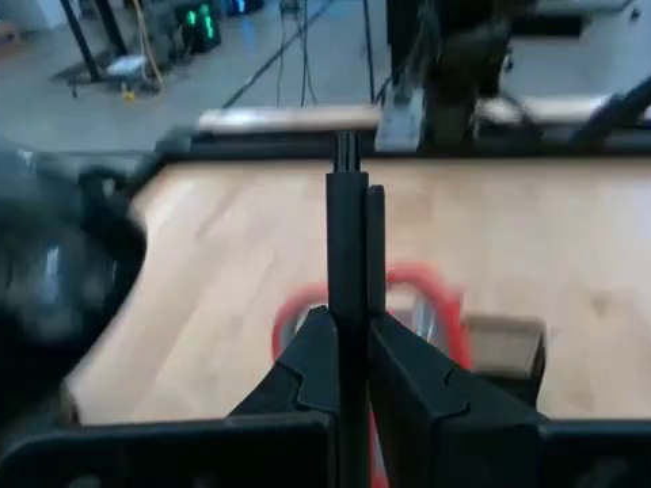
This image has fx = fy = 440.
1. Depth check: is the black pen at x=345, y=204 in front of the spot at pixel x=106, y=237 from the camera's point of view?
yes
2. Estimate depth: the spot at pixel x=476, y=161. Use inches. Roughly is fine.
19 inches
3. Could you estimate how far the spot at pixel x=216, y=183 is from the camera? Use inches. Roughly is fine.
21 inches
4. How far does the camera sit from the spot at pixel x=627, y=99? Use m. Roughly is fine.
0.43 meters
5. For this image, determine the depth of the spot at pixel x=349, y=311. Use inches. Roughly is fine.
4 inches
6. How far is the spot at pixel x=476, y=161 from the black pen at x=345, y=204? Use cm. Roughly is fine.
43 centimeters
